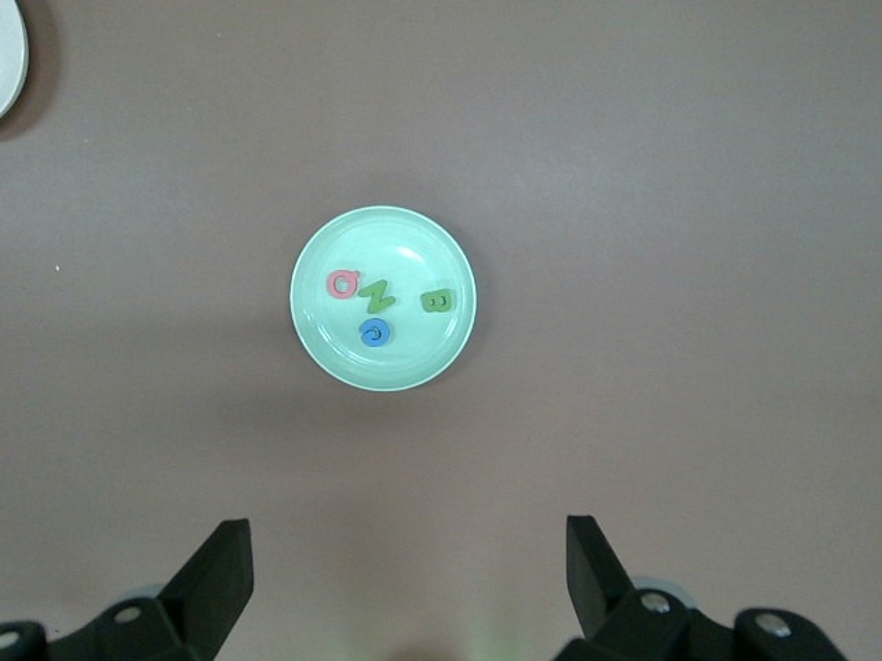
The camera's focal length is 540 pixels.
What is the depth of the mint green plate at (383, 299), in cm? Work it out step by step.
Real size ~ 19.7 cm
Edge pixels: (291, 298), (476, 298)
Size in the image = 476 - 291 = 185 px
Depth = focal length * real size / size in the image = 540 * 19.7 / 185 = 57.5 cm
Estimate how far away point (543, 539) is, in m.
0.635
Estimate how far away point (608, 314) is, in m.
0.589
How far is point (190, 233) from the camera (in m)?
0.584
